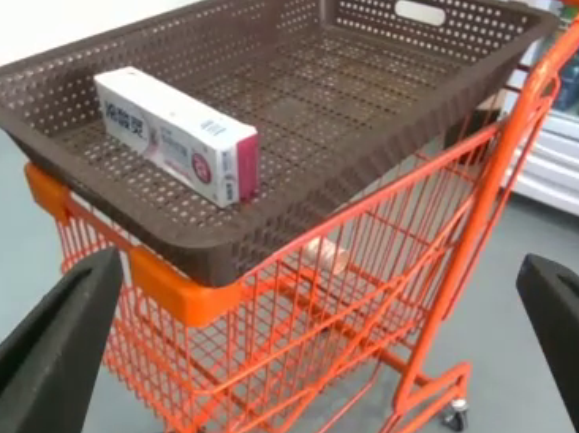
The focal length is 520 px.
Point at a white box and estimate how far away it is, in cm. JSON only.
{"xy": [176, 133], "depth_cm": 40.9}
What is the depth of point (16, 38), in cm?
230.6
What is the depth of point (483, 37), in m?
0.586
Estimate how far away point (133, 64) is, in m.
0.535
